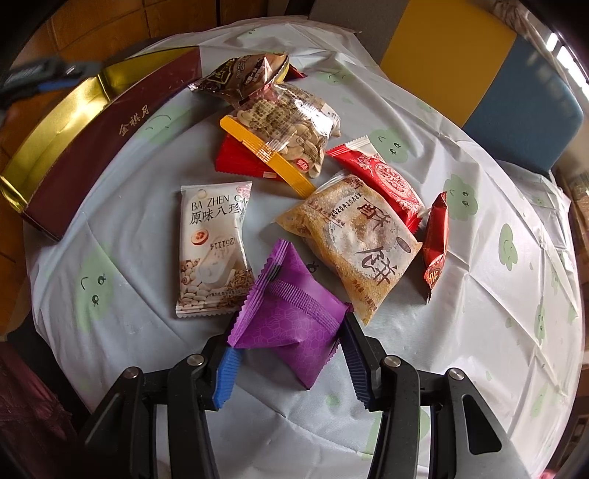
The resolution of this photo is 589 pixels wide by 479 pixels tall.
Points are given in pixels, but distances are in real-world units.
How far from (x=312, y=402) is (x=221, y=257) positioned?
0.318 ft

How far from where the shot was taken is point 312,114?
0.139m

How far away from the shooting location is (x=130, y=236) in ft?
0.423

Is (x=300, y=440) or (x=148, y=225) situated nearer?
(x=300, y=440)

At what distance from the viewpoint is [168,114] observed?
17.5 centimetres

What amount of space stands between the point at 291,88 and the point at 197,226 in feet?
0.418

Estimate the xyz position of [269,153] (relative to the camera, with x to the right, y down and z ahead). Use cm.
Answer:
(-1.5, -6.8, 13.7)

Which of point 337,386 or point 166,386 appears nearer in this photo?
point 166,386

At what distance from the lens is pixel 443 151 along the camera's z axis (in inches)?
8.02

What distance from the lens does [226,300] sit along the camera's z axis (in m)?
0.116

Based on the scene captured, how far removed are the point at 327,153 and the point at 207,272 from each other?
12.1 cm

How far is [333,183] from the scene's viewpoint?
146mm

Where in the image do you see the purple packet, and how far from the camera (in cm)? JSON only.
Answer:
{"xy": [291, 321], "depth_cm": 9.6}

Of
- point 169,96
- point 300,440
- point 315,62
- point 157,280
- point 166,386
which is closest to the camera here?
point 166,386

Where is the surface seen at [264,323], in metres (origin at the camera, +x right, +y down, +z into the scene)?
(-0.012, 0.029, 0.095)

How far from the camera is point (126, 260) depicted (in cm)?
12.3

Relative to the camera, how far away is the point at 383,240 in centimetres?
12.9

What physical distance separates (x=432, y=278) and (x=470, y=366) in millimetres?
91
